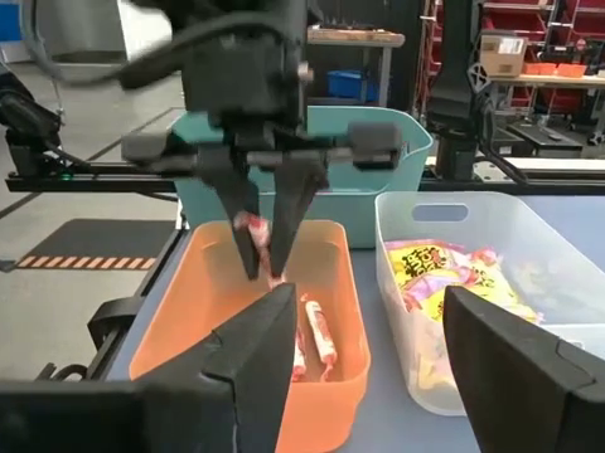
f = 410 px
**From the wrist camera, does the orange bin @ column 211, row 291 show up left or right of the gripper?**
left

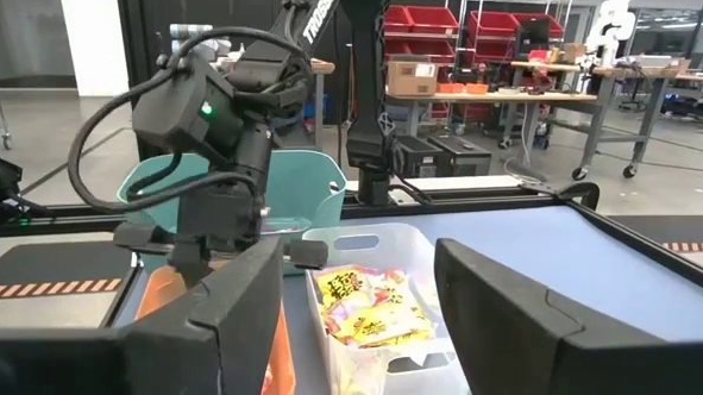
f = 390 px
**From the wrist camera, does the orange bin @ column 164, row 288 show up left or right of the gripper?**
left

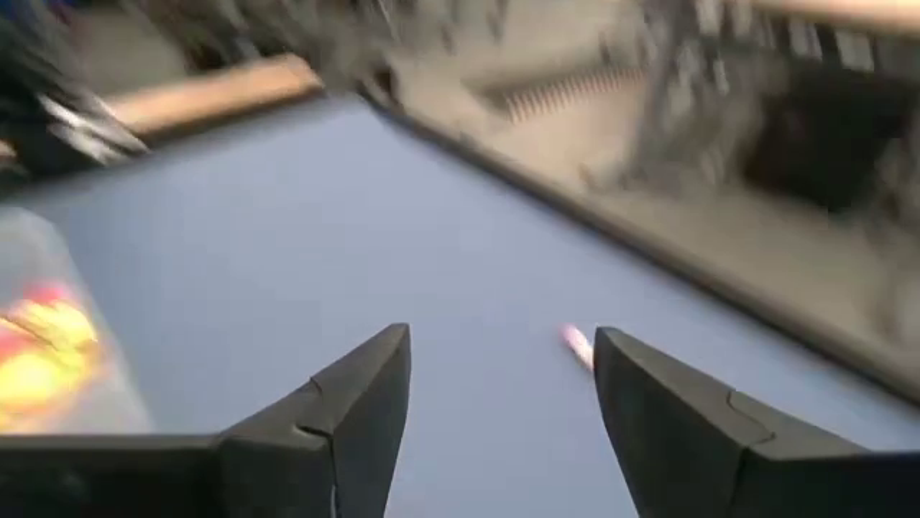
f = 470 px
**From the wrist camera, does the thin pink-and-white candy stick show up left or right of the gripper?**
right

